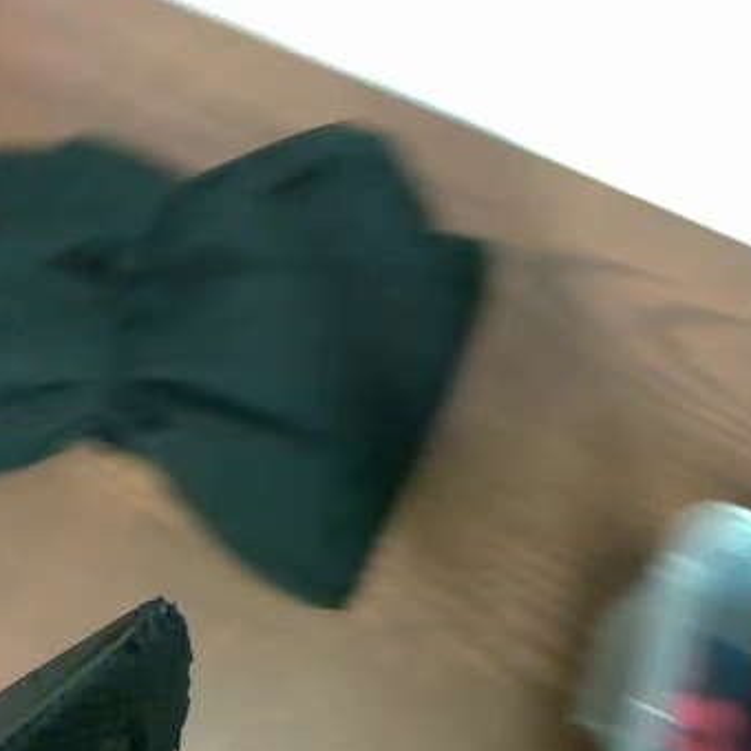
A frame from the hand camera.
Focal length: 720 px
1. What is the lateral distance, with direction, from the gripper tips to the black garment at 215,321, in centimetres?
12.7 centimetres left
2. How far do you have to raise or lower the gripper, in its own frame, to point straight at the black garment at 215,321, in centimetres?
6.5 centimetres down
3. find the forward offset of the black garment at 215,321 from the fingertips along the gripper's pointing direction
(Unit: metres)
0.278 metres
